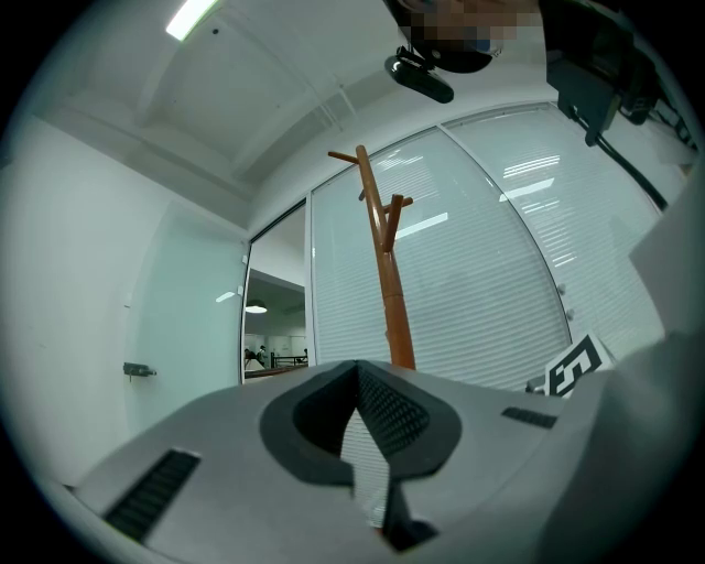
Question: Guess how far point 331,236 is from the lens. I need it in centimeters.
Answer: 91

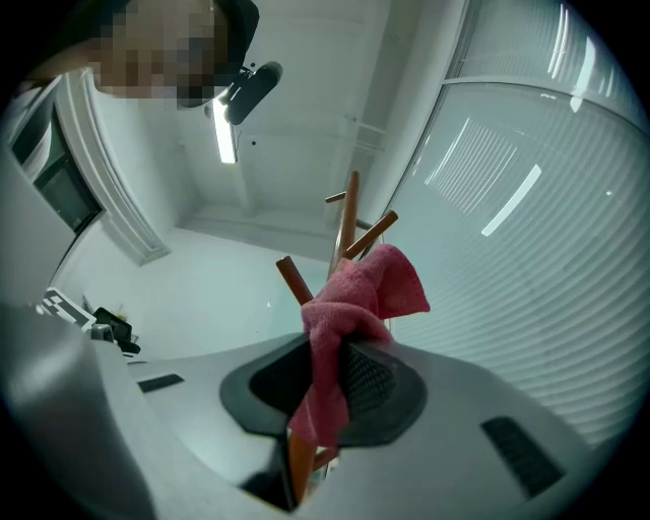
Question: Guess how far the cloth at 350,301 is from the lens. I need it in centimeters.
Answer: 10

